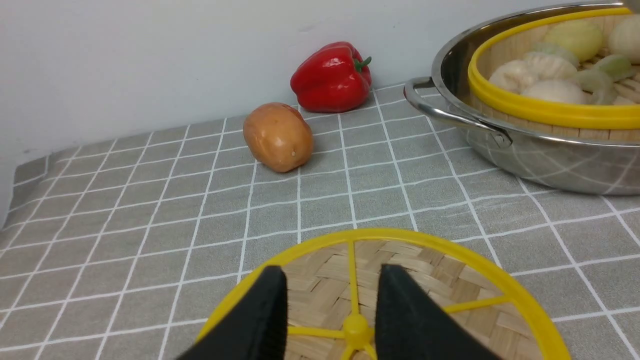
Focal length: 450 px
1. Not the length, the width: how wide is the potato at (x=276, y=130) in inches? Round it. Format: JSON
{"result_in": 2}
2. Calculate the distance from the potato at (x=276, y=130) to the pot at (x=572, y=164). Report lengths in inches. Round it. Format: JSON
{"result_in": 9}
